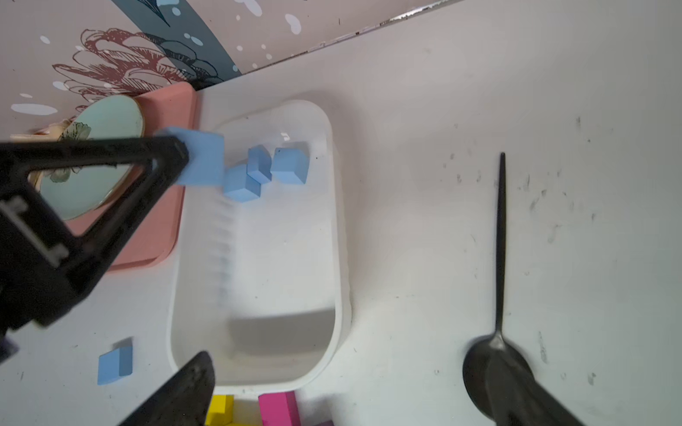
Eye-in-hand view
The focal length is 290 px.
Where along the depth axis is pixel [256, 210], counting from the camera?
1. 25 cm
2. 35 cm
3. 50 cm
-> 2. 35 cm
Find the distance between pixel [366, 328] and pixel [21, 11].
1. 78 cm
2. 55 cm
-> 2. 55 cm
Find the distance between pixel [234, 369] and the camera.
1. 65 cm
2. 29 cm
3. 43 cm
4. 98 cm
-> 2. 29 cm
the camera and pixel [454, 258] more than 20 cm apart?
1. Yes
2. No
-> 1. Yes
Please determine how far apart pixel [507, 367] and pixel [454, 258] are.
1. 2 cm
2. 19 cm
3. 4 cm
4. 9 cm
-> 2. 19 cm
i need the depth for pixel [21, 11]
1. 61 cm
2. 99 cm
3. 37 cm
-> 3. 37 cm
